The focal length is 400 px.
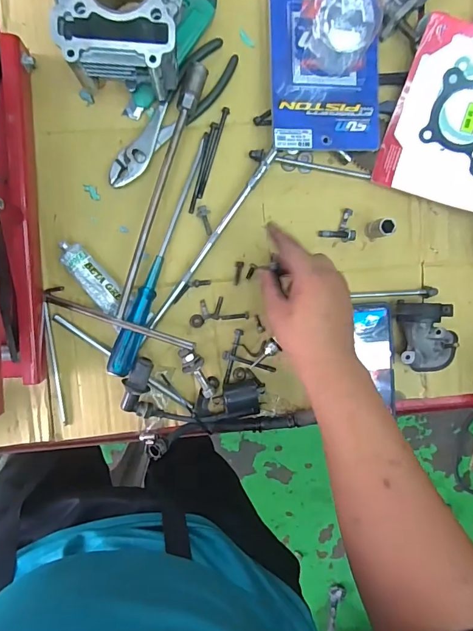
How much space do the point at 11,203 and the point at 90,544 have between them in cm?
35.2

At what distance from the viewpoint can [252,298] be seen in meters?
0.492

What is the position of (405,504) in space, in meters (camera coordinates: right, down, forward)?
(0.130, 0.146, 0.313)

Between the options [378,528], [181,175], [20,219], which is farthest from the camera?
[181,175]

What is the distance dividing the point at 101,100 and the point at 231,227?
203 millimetres

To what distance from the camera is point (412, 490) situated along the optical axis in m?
0.318

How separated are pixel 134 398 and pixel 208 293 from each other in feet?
0.494

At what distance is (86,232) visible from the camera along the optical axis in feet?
1.538

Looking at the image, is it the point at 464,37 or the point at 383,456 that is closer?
the point at 383,456

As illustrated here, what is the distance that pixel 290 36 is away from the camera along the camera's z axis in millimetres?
452

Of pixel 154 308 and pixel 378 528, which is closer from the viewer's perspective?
pixel 378 528

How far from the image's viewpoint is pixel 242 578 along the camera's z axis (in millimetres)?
385

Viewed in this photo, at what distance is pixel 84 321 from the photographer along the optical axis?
48.1cm

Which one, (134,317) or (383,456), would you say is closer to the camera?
(383,456)

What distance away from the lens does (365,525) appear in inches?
12.75

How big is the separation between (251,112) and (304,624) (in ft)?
1.865

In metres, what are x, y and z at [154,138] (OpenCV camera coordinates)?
(-0.094, -0.200, 0.455)

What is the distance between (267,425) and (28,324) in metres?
0.301

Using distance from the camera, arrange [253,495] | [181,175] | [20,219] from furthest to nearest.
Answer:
[253,495] → [181,175] → [20,219]

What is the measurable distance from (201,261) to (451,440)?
1.230 metres

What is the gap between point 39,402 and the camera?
47.8cm

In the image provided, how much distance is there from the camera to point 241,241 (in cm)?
49.1

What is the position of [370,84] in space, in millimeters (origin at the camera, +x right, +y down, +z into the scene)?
(152, -264, 468)
